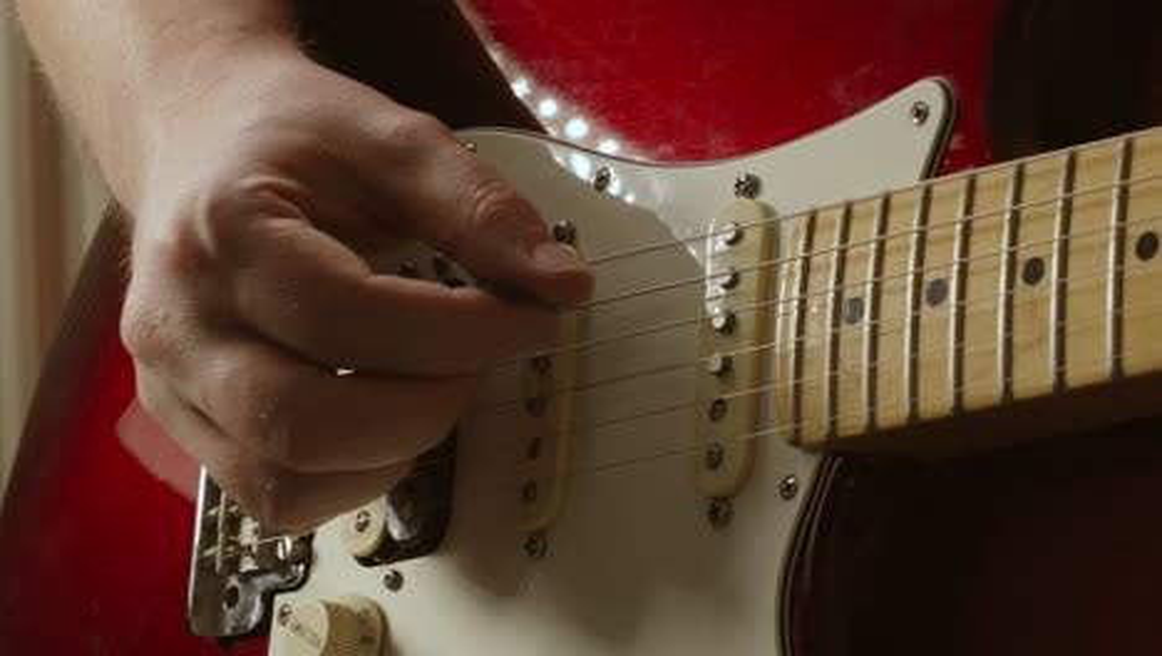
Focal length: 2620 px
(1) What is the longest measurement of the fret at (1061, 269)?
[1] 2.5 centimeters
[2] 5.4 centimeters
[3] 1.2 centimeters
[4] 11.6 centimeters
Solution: [2] 5.4 centimeters
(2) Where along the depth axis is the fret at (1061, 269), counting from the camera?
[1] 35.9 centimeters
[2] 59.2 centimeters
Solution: [2] 59.2 centimeters
